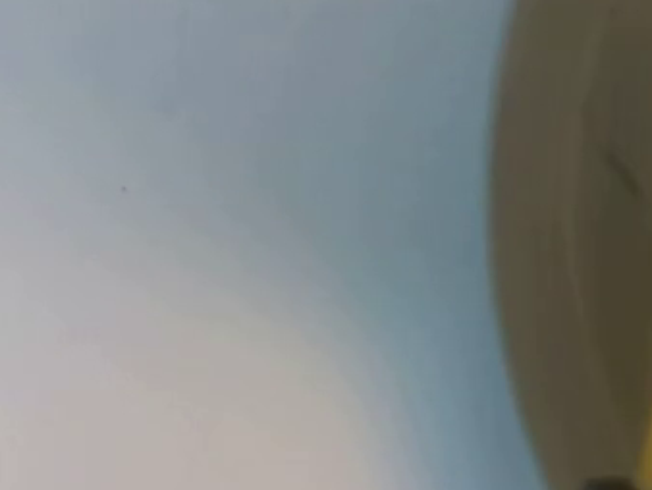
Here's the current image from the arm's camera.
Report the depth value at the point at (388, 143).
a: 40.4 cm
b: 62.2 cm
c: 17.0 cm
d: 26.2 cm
c: 17.0 cm
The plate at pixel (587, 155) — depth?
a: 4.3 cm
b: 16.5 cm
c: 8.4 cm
b: 16.5 cm
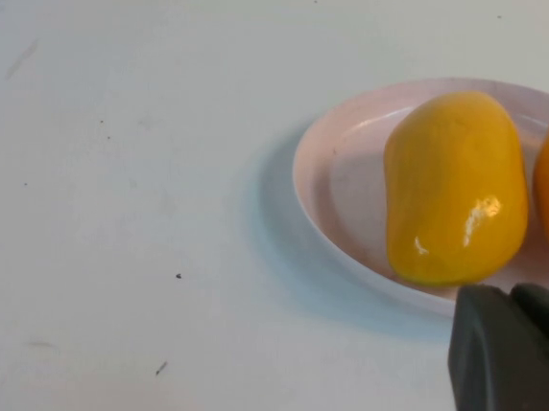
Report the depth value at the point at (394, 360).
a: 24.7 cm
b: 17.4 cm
a: 24.7 cm
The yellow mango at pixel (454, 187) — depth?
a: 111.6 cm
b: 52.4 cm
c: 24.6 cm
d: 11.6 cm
c: 24.6 cm
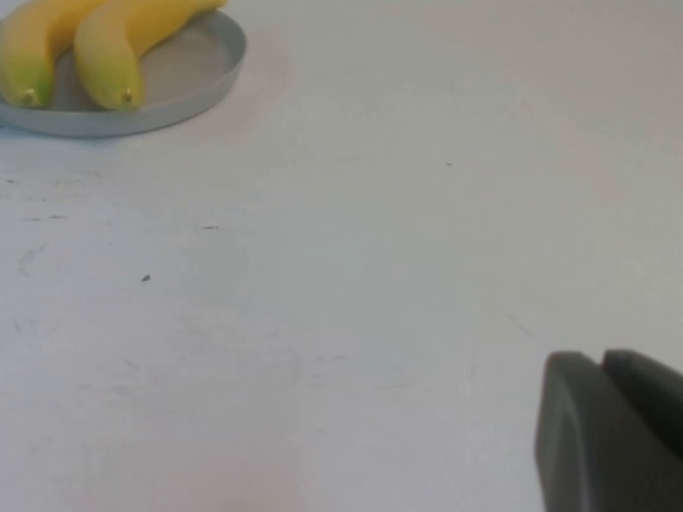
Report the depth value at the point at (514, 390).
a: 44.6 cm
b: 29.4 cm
b: 29.4 cm
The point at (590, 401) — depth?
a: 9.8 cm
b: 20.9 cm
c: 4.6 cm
a: 9.8 cm
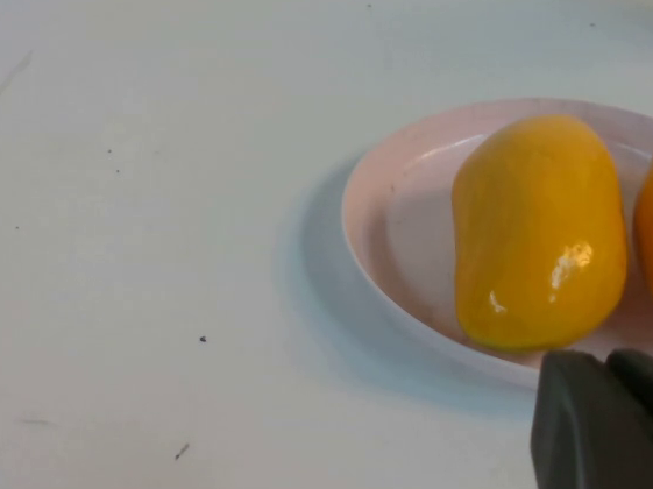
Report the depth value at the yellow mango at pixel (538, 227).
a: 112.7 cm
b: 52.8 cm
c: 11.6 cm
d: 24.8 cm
d: 24.8 cm
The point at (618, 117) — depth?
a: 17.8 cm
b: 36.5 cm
b: 36.5 cm
